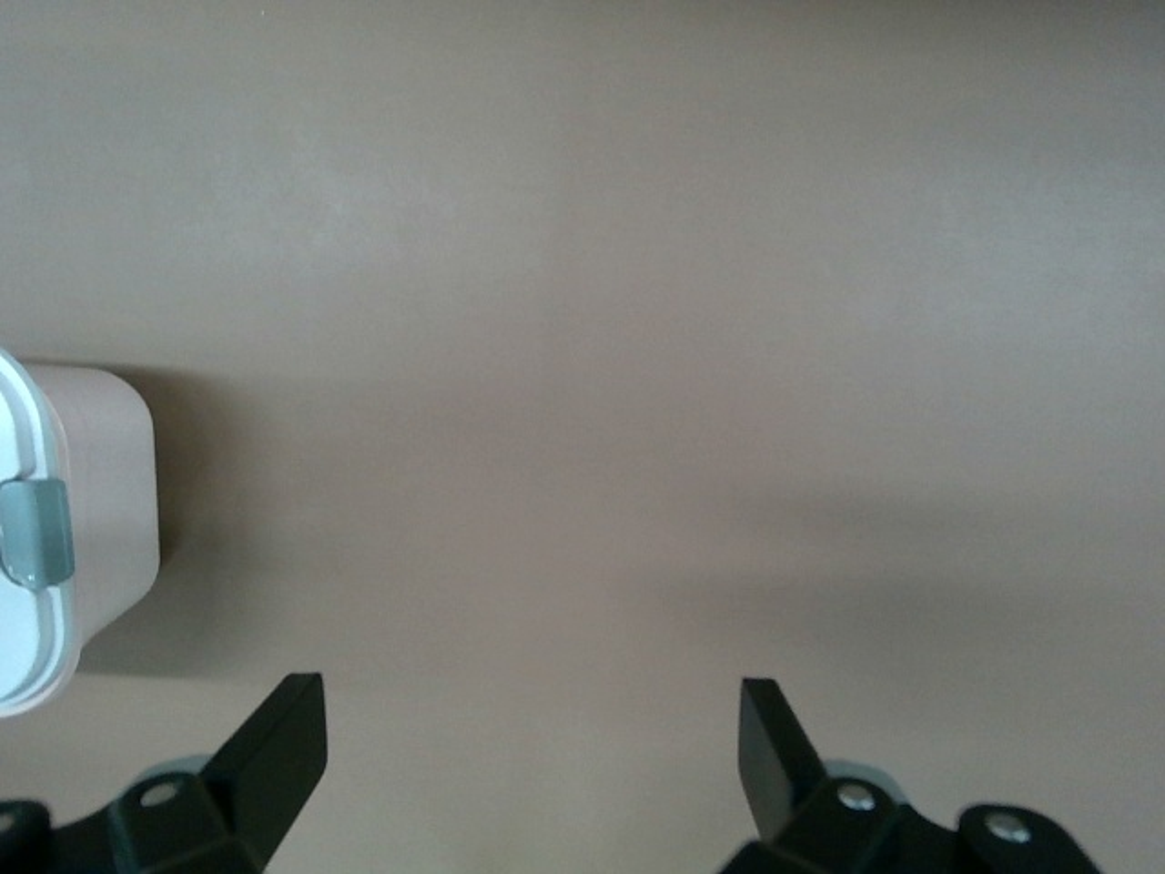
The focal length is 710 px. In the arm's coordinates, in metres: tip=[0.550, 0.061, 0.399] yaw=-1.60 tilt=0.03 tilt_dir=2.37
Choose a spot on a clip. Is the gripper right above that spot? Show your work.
Clip: at (37, 532)
Going straight down, the gripper lands at: (579, 444)
Offset right in the picture: about -0.316 m
Offset up in the picture: about -0.026 m
Picture right, in the arm's axes = (cos(yaw), sin(yaw)) = (cos(-1.60), sin(-1.60)) = (-0.029, -1.000)
Picture up, in the arm's axes = (-sin(yaw), cos(yaw)) = (1.000, -0.029)
Move = offset right * picture right + offset up * picture up = -0.316 * (-0.029, -1.000) + (-0.026) * (1.000, -0.029) = (-0.017, 0.317) m
Goal = tip + move = (0.550, 0.061) + (-0.017, 0.317) = (0.533, 0.378) m
Length of the move = sqrt((-0.017)^2 + 0.317^2) = 0.317 m
Lined up (within 0.02 m)? 0.317 >= 0.02, so no
